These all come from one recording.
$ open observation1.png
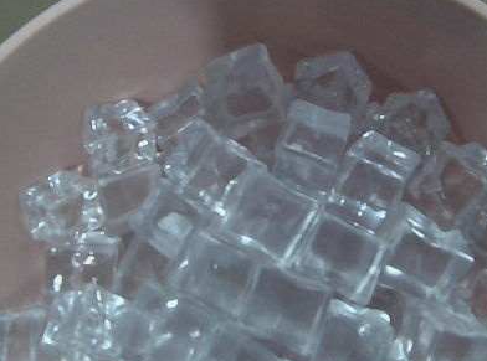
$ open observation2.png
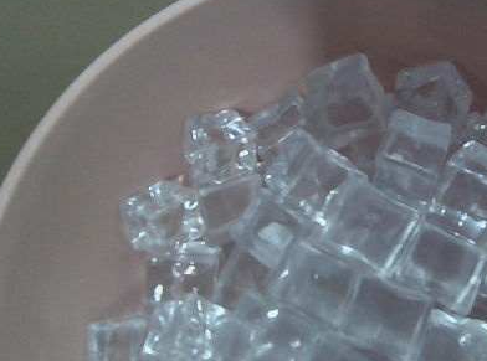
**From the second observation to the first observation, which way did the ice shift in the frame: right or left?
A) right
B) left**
B) left

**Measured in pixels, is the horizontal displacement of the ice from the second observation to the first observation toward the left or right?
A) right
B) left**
B) left

